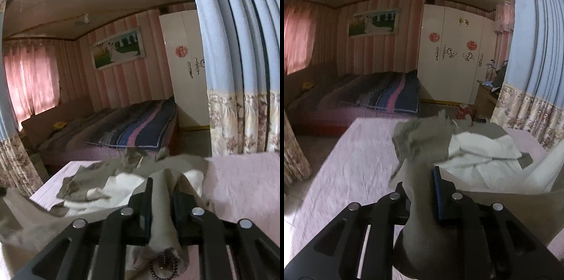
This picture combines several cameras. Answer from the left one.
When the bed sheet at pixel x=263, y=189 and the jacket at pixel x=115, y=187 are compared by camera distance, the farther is the jacket.
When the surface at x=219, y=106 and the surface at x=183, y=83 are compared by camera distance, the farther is the surface at x=183, y=83.
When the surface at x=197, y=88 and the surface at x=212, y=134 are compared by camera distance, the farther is the surface at x=197, y=88.
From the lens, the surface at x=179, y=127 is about 2.74 m away.
